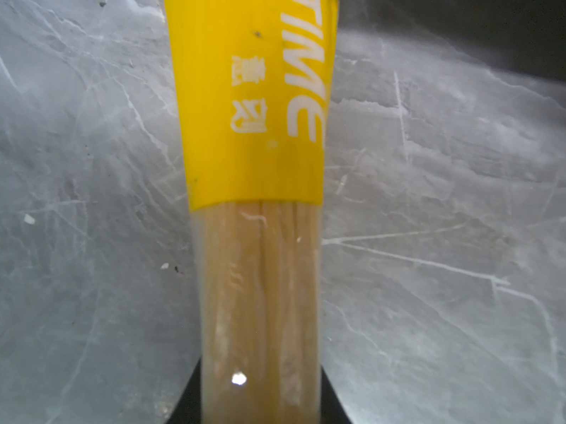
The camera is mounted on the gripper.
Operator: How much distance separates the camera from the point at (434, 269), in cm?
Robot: about 12.5 centimetres
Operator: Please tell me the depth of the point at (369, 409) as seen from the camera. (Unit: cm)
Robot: about 11.0 centimetres
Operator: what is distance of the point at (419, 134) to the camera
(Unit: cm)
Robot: about 13.7 centimetres
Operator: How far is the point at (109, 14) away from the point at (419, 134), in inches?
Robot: about 7.2 inches
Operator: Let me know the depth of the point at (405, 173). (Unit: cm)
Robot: about 13.2 centimetres
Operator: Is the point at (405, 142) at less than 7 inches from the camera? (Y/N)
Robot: Y
